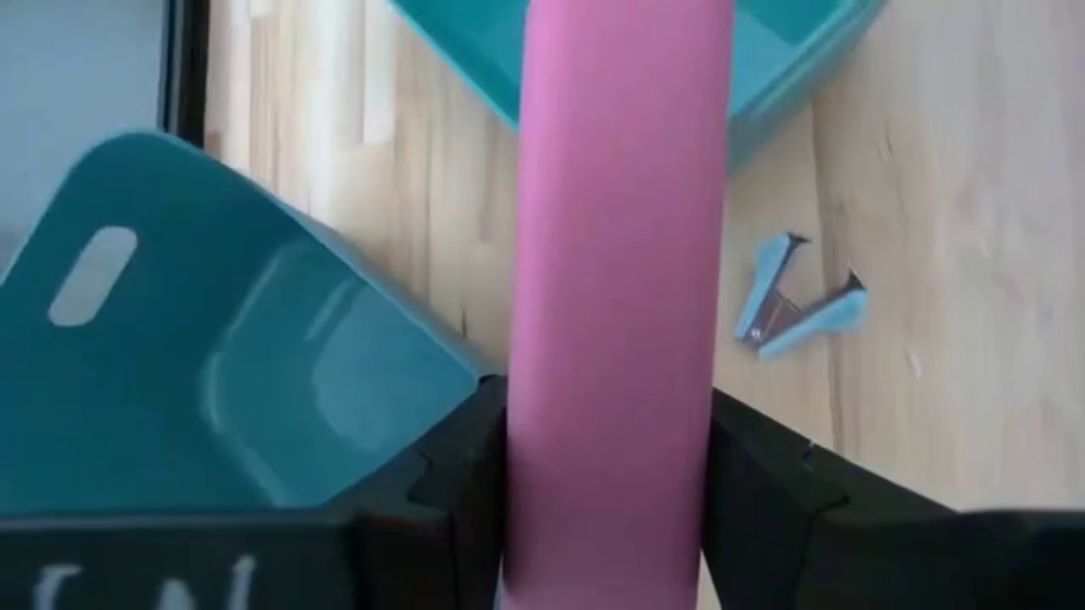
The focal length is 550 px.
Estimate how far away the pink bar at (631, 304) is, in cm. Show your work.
True size: about 2.8 cm
Opposite edges: (515, 300), (715, 308)
Apparent size = sqrt((715 - 515)^2 + (308 - 300)^2) = 200 px
Depth = focal length * true size / apparent size = 550 * 2.8 / 200 = 7.7 cm
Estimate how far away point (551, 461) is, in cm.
7.7
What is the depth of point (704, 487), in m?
0.086
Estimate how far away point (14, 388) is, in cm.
26.1
